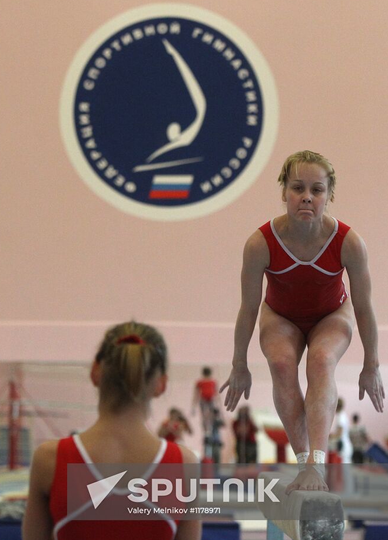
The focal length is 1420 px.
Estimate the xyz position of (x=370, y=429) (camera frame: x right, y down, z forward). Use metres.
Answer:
(1.57, 1.42, 12.66)

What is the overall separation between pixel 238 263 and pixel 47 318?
5.63 ft

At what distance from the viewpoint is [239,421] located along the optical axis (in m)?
12.4

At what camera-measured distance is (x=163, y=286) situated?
12382mm

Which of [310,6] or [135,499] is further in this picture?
[310,6]

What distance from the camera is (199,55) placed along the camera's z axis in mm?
12477

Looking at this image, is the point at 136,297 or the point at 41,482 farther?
the point at 136,297

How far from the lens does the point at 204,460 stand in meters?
12.5

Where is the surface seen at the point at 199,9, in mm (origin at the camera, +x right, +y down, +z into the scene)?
(51, -2274, 12425)

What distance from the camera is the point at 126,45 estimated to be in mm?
12470

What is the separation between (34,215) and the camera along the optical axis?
40.3 feet

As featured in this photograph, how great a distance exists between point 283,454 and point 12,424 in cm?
250

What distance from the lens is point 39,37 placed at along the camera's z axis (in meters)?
12.3

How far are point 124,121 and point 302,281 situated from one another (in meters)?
6.89

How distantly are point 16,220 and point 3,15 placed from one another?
180cm

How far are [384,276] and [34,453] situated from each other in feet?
29.6

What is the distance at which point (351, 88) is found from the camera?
479 inches

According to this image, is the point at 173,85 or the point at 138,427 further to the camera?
the point at 173,85

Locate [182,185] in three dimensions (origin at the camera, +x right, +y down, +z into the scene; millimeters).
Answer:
(-104, -739, 12504)

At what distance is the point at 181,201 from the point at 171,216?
170 mm

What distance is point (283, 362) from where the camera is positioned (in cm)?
568
